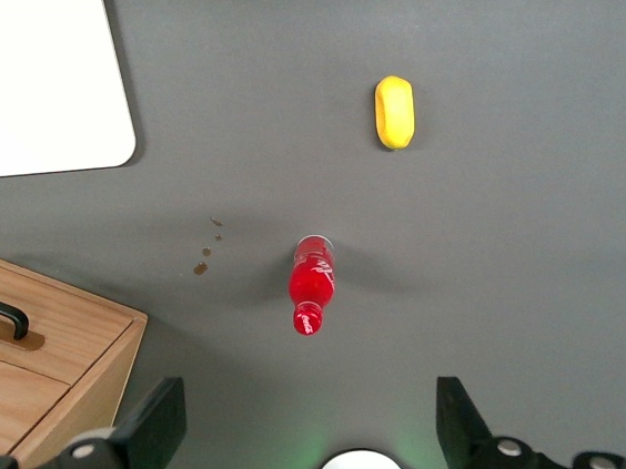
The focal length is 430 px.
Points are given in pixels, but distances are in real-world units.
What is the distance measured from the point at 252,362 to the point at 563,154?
521mm

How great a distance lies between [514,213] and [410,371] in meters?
0.28

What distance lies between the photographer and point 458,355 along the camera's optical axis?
24.92 inches

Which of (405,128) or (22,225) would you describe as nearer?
(405,128)

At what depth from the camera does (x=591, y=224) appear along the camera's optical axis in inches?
22.04

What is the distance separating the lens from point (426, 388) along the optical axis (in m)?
0.65

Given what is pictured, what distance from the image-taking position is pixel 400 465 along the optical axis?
27.77 inches

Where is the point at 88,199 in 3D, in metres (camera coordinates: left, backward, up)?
(0.296, -0.576, 0.047)

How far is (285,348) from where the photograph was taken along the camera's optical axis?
639mm

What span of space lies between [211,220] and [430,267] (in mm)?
305

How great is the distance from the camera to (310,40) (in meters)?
0.50

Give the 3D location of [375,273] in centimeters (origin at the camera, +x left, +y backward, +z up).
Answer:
(-8.8, -59.4, -5.4)

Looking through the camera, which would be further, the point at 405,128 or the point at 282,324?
the point at 282,324

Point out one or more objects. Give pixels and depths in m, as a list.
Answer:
- coke bottle [311, 287]: 0.453 m

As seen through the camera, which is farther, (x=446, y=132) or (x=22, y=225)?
(x=22, y=225)

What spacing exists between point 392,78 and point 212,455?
2.118ft

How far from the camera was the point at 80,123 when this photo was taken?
0.54 m

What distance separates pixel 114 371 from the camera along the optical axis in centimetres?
55.5
